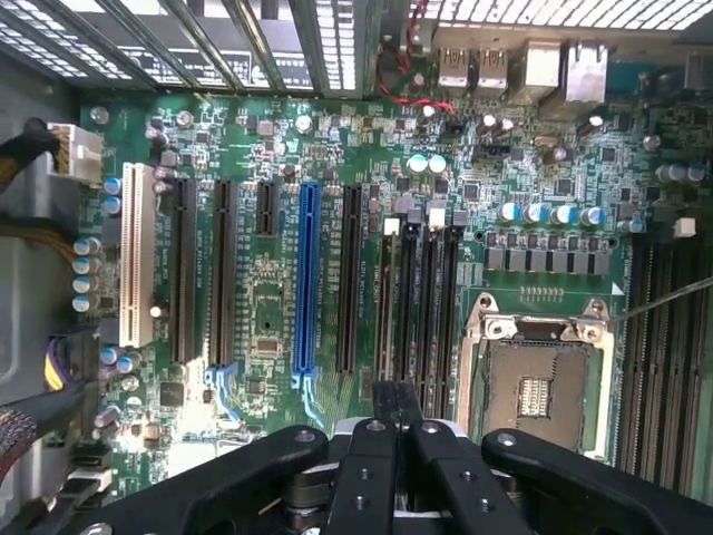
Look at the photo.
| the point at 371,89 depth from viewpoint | 200mm. |
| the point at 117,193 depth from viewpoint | 205mm. |
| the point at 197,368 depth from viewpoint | 217mm. |
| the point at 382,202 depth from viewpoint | 213mm. |
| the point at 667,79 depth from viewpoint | 204mm. |
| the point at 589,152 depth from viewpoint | 212mm. |
